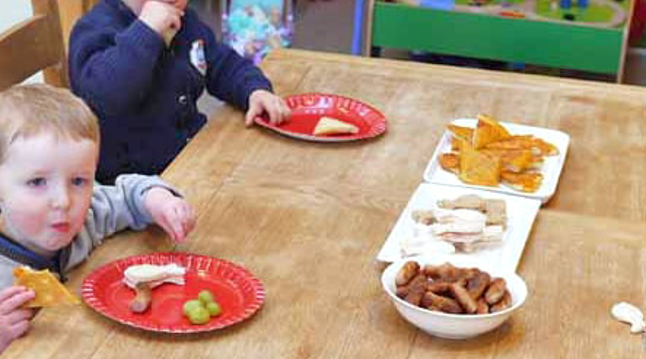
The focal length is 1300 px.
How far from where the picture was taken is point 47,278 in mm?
1493

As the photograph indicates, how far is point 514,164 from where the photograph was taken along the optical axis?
2025 millimetres

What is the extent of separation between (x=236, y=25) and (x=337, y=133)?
2569 millimetres

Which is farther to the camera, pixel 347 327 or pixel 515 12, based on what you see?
pixel 515 12

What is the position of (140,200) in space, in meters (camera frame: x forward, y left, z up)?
(1.78, 0.25, -0.03)

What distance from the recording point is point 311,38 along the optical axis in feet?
17.5

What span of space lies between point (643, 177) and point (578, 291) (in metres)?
0.47

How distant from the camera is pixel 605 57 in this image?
4.58 m

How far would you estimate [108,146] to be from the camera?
2439 millimetres

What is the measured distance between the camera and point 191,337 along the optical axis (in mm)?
1528

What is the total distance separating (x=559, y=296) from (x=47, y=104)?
0.71 metres

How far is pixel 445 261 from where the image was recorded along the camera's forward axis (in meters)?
1.71

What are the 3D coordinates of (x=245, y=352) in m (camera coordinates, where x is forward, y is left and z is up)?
(1.50, 0.09, -0.20)

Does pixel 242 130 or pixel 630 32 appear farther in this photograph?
pixel 630 32

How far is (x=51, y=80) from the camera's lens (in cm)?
254

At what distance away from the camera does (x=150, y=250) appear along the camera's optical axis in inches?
69.5

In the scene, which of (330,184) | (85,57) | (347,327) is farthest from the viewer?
(85,57)

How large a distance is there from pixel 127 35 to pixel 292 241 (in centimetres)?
65

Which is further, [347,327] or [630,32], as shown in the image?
[630,32]

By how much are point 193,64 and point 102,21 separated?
0.19 metres

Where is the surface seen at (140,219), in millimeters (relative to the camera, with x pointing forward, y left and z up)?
(1812, 253, -56)

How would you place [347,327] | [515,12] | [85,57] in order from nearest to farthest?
[347,327] < [85,57] < [515,12]

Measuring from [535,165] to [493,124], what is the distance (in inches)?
4.0
